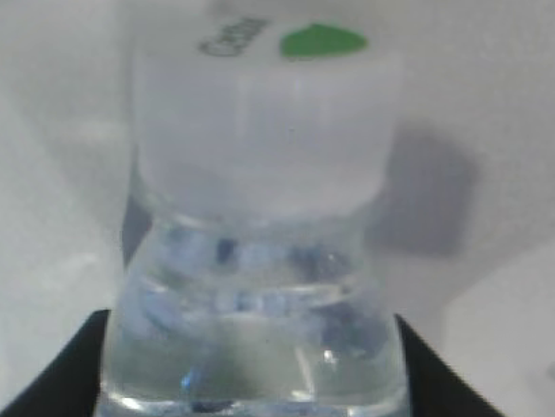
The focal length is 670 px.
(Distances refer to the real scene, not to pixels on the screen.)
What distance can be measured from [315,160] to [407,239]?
0.024 m

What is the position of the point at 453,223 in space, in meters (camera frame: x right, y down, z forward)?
(0.030, 0.003, 0.118)

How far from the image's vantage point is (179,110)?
0.353 feet

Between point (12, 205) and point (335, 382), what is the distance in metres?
0.068

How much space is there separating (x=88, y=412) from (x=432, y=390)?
0.045 metres

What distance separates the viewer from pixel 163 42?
0.106 m

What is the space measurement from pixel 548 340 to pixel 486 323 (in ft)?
0.039

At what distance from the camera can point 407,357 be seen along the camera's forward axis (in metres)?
0.101

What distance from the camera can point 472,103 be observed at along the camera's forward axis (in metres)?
0.107

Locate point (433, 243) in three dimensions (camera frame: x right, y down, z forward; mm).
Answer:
(27, 6, 120)

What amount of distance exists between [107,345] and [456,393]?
4.9 cm

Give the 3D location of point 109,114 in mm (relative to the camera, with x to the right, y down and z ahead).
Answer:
(-29, -16, 112)

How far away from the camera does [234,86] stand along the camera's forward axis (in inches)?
4.06

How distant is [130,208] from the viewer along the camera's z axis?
121 mm

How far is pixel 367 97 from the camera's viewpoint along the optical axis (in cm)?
10.6

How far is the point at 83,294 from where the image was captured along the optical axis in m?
0.131

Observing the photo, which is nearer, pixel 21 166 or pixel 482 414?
pixel 482 414

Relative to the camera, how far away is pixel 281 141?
0.107m

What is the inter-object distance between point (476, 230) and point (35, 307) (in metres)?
0.086

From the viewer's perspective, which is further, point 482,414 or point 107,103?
point 107,103
